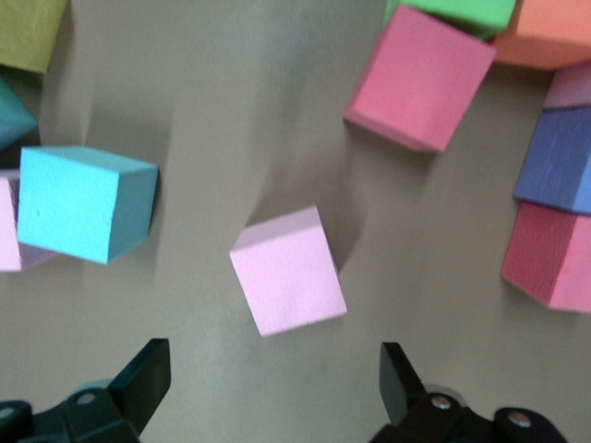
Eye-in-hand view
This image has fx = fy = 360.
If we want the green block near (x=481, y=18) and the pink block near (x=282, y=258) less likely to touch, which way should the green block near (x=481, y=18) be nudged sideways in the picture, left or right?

right

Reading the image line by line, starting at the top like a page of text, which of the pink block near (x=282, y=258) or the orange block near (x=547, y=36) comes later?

the pink block

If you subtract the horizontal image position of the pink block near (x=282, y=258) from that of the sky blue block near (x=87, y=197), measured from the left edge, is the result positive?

no

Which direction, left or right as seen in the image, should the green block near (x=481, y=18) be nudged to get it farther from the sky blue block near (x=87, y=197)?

right

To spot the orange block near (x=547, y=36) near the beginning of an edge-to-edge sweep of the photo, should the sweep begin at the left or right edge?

right

